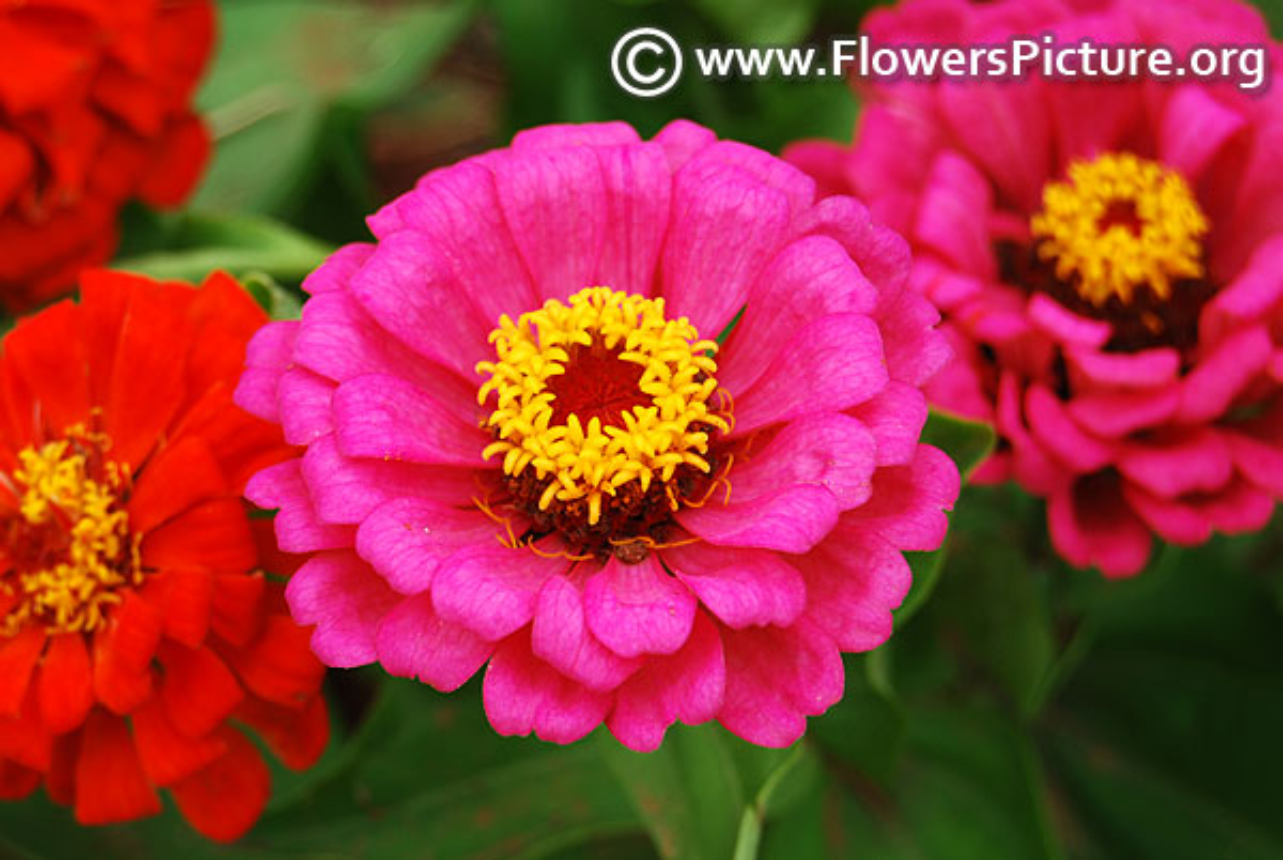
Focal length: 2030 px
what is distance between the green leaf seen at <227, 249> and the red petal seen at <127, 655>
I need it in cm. The distance separating the green leaf seen at <227, 249> and the red petal seen at <127, 655> is roughly 10.7 cm.
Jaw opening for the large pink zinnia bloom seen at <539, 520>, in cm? To grasp the large pink zinnia bloom seen at <539, 520>, the gripper must open about 7.7 cm.
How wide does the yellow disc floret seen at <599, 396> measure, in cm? In reality, the yellow disc floret seen at <599, 396> is 2.7 cm wide.
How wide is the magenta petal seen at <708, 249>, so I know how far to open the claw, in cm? In reality, the magenta petal seen at <708, 249> is 1.2 cm wide.
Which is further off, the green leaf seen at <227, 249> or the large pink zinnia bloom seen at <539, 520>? Checking the green leaf seen at <227, 249> against the large pink zinnia bloom seen at <539, 520>, the farther from the camera turns out to be the green leaf.
